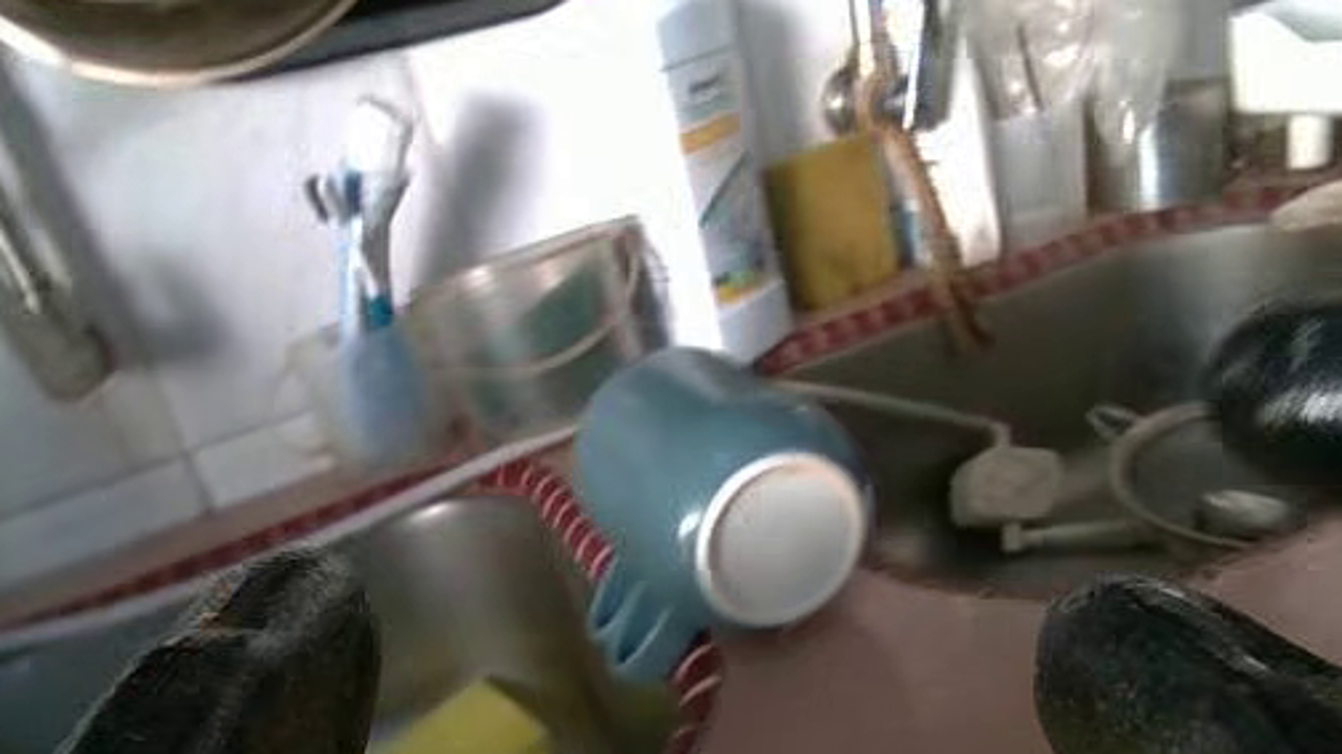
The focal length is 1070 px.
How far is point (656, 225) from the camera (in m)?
0.559
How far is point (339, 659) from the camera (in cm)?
9.2
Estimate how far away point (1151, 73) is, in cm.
54.9
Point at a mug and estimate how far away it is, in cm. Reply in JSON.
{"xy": [722, 488], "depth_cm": 31.0}
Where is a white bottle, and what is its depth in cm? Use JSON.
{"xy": [669, 147], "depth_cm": 53.5}
